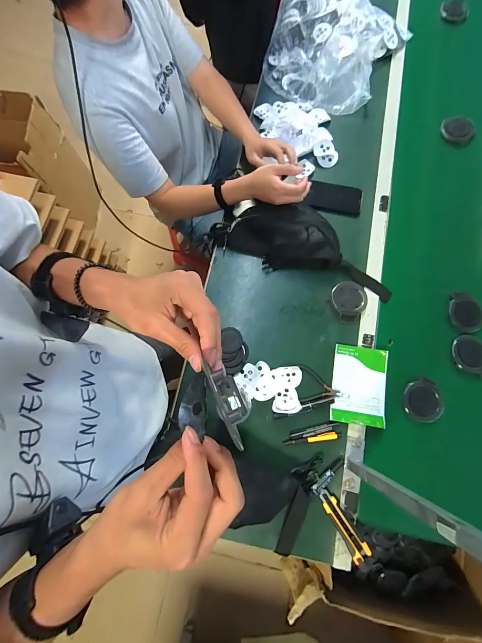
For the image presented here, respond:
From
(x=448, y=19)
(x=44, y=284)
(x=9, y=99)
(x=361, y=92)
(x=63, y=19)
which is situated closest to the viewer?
(x=44, y=284)

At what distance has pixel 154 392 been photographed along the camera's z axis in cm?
56.9

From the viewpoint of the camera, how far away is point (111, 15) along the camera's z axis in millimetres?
589

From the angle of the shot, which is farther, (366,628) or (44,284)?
(366,628)

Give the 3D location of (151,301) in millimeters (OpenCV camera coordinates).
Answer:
(-85, -19, 282)

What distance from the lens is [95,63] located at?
617mm

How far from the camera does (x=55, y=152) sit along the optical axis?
130.4 centimetres

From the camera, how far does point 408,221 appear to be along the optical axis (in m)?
1.128

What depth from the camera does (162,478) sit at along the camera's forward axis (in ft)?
0.788

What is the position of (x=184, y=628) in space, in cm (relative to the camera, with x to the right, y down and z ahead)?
(-22.7, 123.5, 119.5)

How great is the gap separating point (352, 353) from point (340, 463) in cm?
24.5

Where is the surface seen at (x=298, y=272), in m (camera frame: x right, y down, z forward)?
(0.151, -0.129, 0.763)

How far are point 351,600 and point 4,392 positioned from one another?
98.0cm

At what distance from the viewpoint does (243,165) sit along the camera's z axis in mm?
826

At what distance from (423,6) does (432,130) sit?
44.0 centimetres

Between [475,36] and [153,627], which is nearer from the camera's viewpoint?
[475,36]

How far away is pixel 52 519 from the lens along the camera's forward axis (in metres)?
0.313

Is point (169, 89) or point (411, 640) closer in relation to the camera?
point (169, 89)

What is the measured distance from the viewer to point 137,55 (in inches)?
26.26

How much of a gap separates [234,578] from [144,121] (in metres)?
1.671

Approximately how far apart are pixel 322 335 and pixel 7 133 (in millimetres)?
1686

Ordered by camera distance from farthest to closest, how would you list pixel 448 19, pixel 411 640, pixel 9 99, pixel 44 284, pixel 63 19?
pixel 9 99, pixel 411 640, pixel 448 19, pixel 63 19, pixel 44 284

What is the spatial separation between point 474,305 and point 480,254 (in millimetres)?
351
